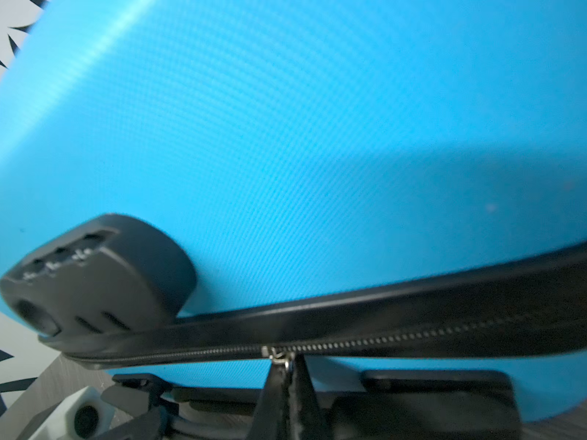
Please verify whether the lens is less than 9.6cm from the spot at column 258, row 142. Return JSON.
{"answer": true}
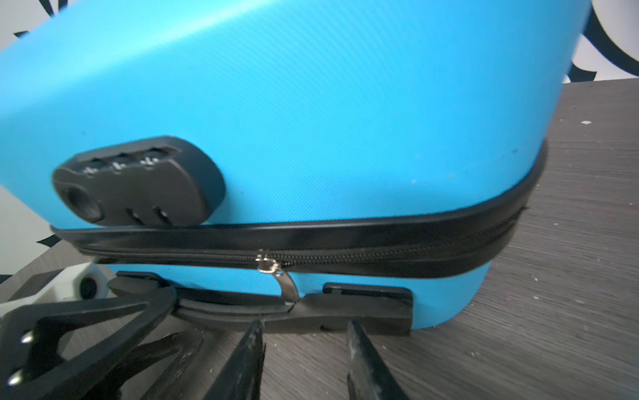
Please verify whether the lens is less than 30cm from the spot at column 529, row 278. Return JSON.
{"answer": true}
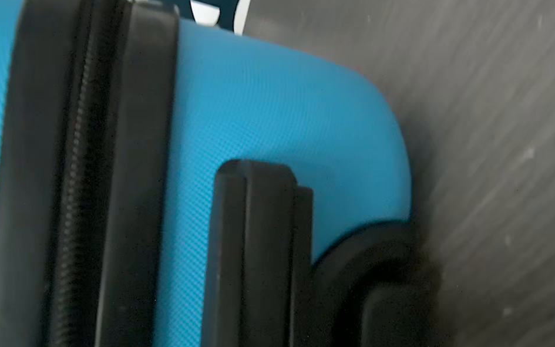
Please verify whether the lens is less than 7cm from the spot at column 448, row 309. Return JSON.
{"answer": false}
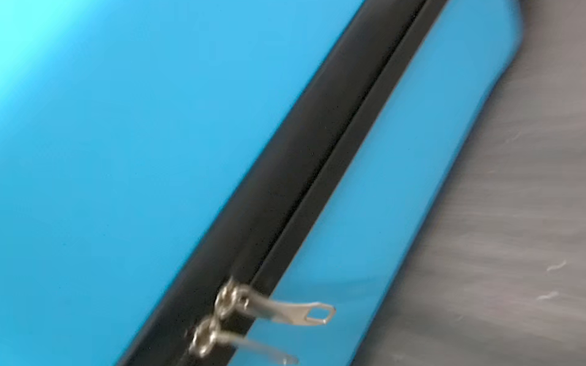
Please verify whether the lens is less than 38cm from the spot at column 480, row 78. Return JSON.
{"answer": true}
